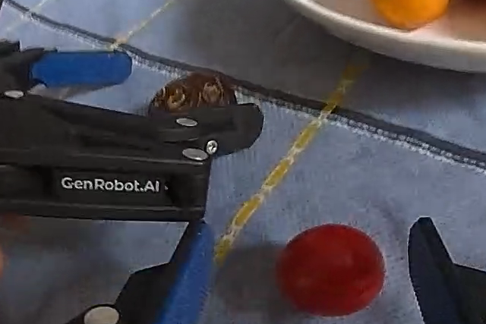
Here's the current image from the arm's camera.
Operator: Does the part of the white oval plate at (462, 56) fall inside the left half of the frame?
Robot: No.
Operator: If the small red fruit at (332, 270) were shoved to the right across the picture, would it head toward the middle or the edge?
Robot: The edge.
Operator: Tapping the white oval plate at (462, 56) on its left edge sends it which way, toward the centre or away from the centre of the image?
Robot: Away from the centre.
